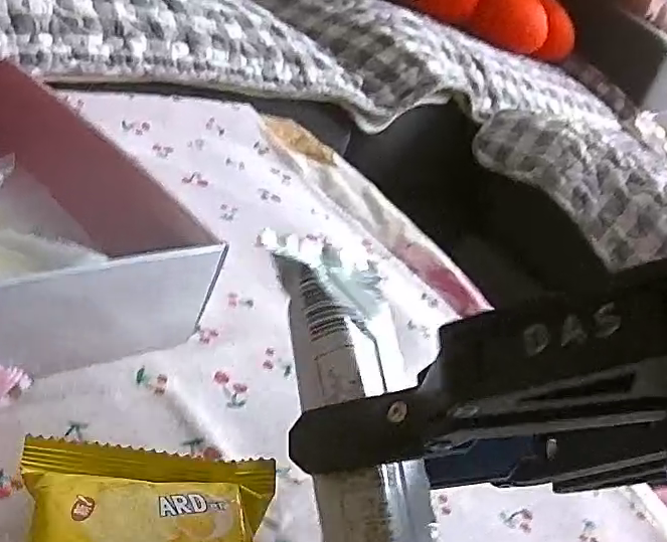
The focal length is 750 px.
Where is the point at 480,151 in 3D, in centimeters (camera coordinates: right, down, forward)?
(14.1, -11.6, 69.9)

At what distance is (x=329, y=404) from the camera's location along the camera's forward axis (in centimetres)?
18.6

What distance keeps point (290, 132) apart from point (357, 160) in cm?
12.2

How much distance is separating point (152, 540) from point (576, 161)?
1.948 ft

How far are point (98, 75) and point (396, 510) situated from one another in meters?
0.350

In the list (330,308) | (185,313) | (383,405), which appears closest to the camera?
(383,405)

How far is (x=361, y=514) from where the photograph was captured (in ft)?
0.601

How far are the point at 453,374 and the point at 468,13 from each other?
83.4cm

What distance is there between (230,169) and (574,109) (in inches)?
23.35

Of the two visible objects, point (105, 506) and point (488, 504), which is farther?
point (488, 504)

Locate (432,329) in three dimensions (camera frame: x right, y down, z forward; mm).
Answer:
(49, 27, 369)

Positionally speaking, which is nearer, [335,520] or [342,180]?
[335,520]

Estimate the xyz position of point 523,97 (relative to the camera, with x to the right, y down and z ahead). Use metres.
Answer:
(0.214, -0.195, 0.794)

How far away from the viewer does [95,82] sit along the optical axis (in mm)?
448

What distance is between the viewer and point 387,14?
70.9 centimetres

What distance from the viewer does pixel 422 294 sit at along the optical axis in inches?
15.97

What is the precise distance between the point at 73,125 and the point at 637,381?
10.62 inches

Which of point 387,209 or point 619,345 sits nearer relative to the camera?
point 619,345

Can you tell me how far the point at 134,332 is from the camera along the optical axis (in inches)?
10.19

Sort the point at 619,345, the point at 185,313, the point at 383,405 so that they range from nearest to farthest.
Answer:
the point at 619,345 → the point at 383,405 → the point at 185,313

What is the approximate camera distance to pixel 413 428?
0.559 feet

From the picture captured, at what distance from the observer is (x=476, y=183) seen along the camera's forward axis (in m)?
0.703

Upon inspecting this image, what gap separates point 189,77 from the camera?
1.582 feet
